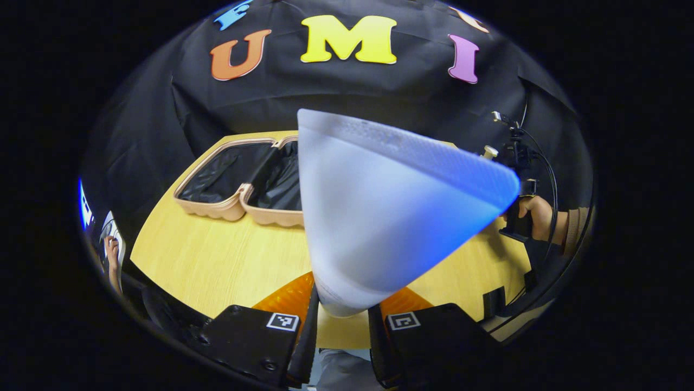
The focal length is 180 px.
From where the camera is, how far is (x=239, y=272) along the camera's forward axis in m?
0.222

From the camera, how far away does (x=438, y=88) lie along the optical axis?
0.445 metres

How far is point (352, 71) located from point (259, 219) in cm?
57.7

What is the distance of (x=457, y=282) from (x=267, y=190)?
0.441 metres

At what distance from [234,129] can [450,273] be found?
92.3 centimetres

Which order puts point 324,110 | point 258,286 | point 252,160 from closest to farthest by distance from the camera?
1. point 258,286
2. point 252,160
3. point 324,110

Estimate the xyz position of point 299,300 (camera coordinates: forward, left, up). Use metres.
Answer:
(0.089, 0.030, -0.074)

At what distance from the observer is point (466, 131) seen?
0.552 metres

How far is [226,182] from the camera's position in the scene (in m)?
0.324

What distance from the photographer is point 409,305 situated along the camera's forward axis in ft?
0.259

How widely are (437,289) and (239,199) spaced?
1.318 feet

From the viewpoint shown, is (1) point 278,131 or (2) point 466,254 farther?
(1) point 278,131

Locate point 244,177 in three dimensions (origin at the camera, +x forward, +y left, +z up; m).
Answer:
(0.338, 0.230, 0.052)

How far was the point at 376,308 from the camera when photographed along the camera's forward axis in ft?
0.259

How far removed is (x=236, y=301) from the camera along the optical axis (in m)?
0.181

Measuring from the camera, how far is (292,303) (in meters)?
0.084

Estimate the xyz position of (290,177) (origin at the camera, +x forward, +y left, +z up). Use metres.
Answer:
(0.405, 0.137, 0.057)

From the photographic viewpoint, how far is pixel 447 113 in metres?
0.526

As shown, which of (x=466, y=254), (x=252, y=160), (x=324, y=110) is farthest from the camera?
(x=324, y=110)

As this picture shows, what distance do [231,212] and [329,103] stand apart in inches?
20.29

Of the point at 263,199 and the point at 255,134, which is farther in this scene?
the point at 255,134

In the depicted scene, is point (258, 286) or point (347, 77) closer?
point (258, 286)

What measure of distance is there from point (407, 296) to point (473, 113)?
2.562 ft
